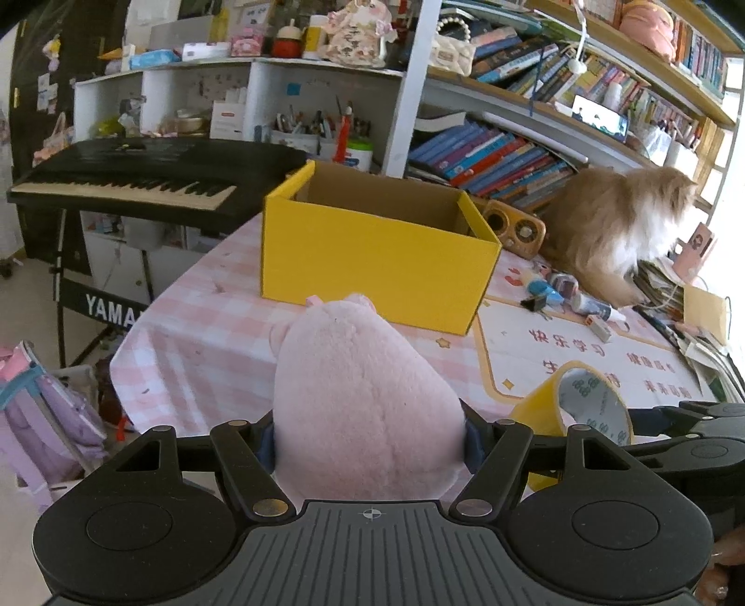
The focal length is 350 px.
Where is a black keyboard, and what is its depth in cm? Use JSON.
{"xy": [208, 183], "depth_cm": 61.6}
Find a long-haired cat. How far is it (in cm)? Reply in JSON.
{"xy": [606, 222], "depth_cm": 57.1}
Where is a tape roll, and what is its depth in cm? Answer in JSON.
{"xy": [578, 394], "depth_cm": 20.5}
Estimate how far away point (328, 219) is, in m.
0.316
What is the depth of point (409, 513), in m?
0.058
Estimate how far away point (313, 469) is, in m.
0.101
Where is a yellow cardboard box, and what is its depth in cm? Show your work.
Position in the image: (342, 230)
Endpoints: (263, 224), (493, 267)
Apparent size = √((493 - 263)² + (267 - 224)²) = 234 px
True size ≈ 23.4 cm
Distance = focal length · true size / apparent size = 350 · 23.4 / 234 = 35.0 cm
